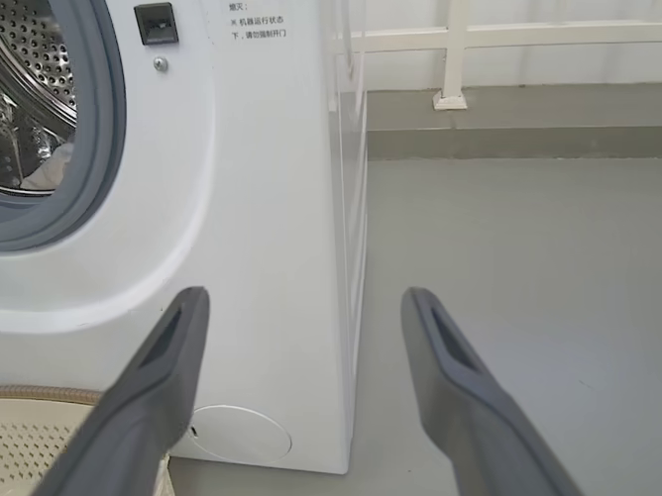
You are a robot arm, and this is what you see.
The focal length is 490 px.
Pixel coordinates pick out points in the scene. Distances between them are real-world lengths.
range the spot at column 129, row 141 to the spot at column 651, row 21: 101.8 cm
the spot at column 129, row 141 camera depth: 29.9 cm
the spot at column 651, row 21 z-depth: 91.1 cm
